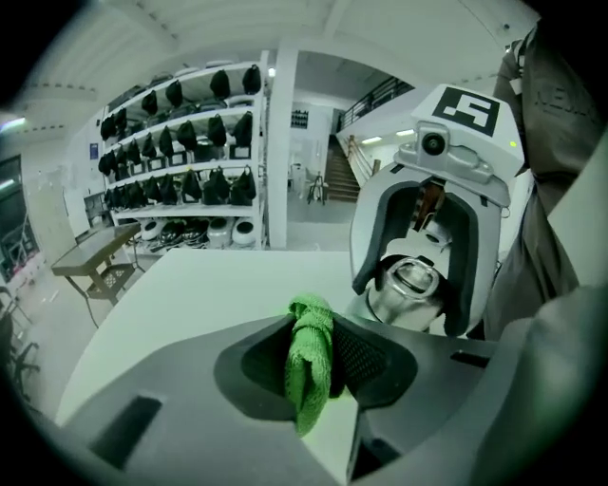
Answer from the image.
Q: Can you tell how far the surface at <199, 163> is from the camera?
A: ~93.6 centimeters
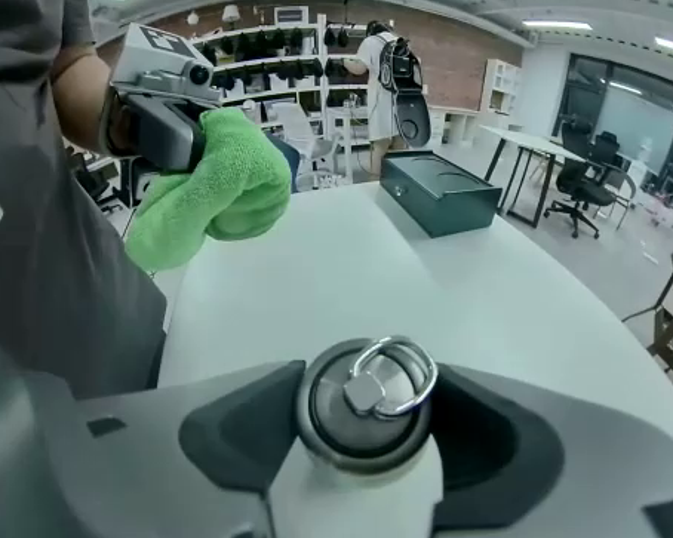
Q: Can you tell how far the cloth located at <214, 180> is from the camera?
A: ~10.6 centimeters
